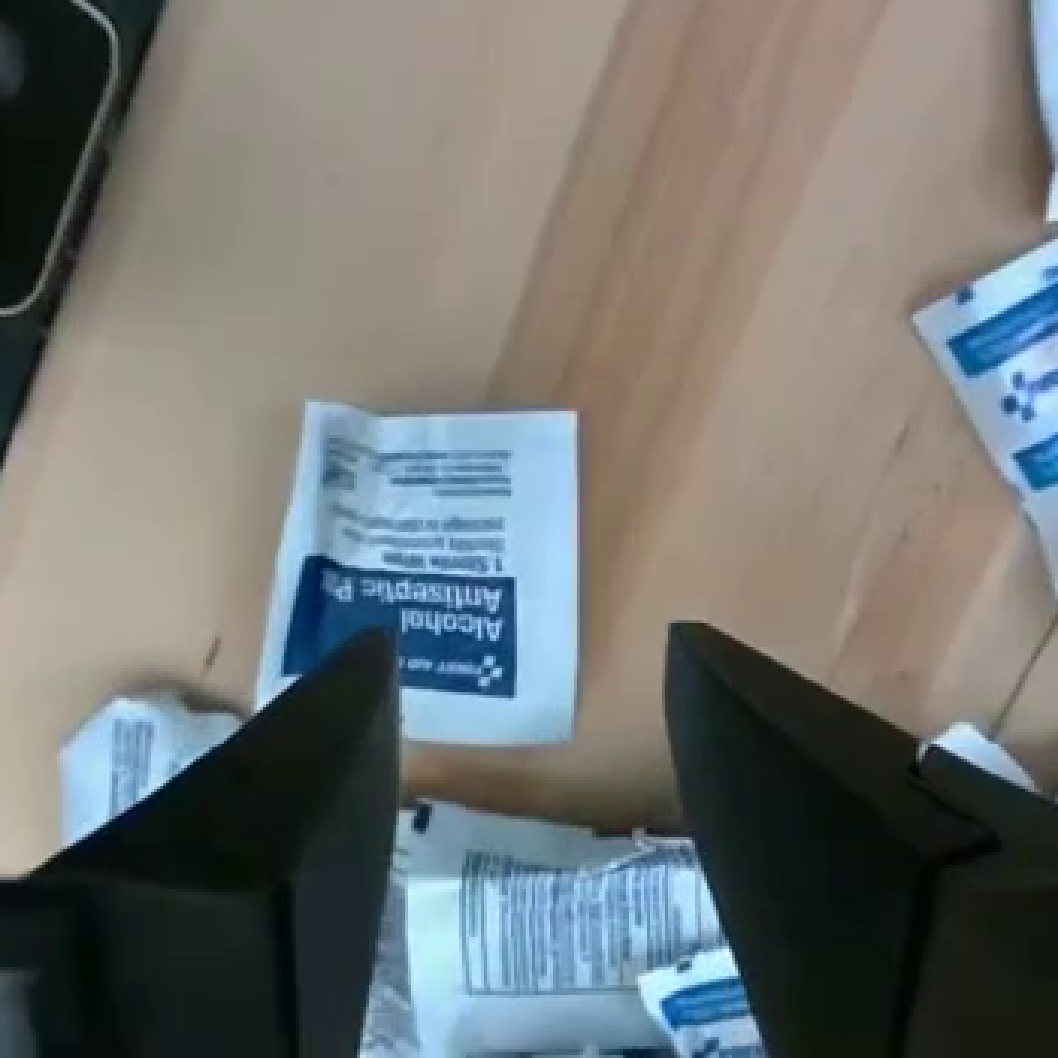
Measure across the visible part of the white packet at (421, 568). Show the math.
Actual span: about 4.6 cm
Opposite edges: (415, 738), (427, 417)
Apparent span = sqrt((427 - 415)^2 + (738 - 417)^2) = 321 px
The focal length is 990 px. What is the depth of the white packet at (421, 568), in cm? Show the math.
Distance from the camera = focal length * actual span / apparent span = 990 * 4.6 / 321 = 14.2 cm
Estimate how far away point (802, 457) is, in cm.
14.0
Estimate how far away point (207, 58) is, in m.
0.146
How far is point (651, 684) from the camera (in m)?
0.144
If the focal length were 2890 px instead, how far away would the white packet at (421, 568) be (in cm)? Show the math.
Distance from the camera = focal length * actual span / apparent span = 2890 * 4.6 / 321 = 41.4 cm
